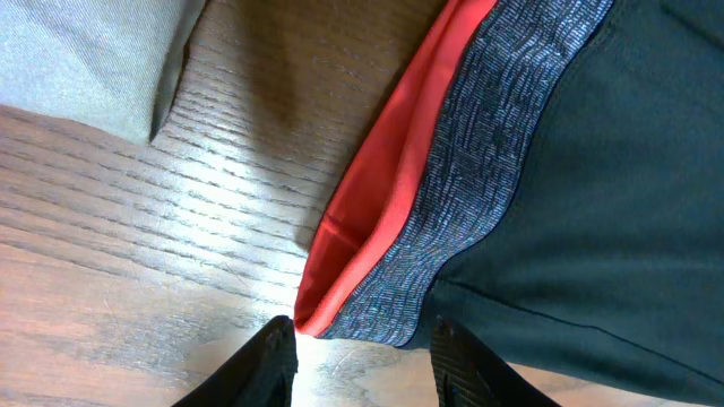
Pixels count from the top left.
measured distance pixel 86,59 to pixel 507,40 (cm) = 11.9
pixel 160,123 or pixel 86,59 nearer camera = pixel 86,59
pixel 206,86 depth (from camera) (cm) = 12.1
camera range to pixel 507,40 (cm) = 12.0
